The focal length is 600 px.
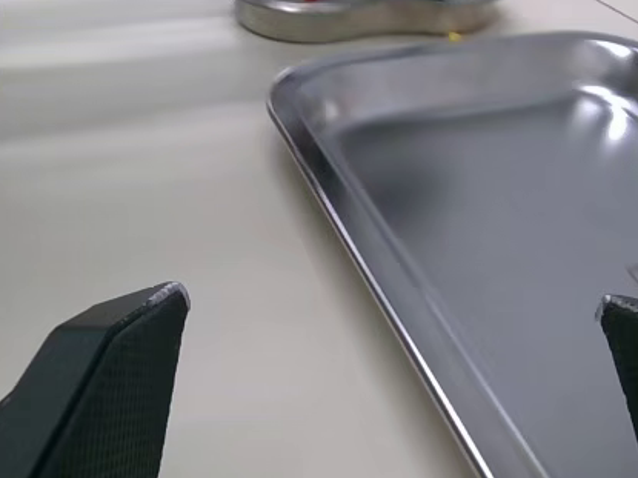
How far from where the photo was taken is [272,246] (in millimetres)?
231

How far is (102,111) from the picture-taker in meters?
0.307

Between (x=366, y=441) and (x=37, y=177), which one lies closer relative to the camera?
(x=366, y=441)

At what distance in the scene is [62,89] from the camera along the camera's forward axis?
0.323 meters

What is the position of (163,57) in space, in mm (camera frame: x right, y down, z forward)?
(-88, -103, 352)

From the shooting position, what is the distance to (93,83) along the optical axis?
327 mm

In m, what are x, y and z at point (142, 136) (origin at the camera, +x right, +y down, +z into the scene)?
(-0.083, -0.048, 0.290)

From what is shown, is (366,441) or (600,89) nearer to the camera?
(366,441)

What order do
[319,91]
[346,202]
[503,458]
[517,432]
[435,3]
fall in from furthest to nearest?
[435,3] → [319,91] → [346,202] → [517,432] → [503,458]

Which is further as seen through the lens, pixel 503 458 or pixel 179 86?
pixel 179 86

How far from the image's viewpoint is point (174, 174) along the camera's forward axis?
0.873 feet

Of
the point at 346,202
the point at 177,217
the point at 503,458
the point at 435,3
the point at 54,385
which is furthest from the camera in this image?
the point at 435,3

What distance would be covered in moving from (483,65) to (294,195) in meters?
0.142

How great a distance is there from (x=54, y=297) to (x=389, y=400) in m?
0.121

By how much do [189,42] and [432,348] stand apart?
27.9cm

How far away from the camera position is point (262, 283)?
0.215 meters

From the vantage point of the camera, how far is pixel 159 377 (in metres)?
0.089

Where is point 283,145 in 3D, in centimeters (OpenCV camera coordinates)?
(-1.6, -4.3, 28.2)

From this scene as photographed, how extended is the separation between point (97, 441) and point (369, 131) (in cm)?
24.2

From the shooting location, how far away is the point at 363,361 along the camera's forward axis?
0.619ft

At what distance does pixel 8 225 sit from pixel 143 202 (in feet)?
0.169

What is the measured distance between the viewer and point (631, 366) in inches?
3.61

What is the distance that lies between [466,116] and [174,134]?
0.481 ft
